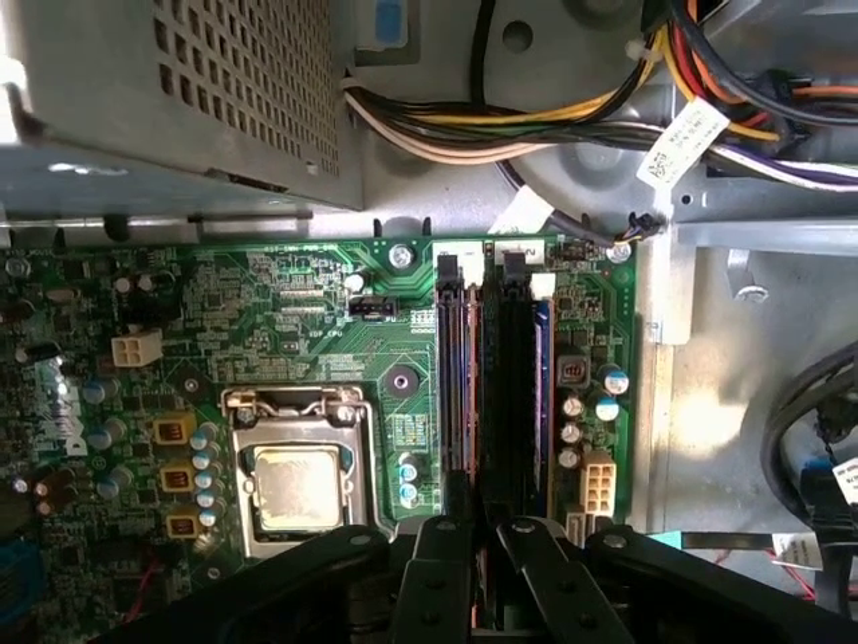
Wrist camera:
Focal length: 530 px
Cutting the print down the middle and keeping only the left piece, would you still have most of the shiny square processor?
yes
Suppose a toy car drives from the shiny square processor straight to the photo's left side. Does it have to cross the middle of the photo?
no
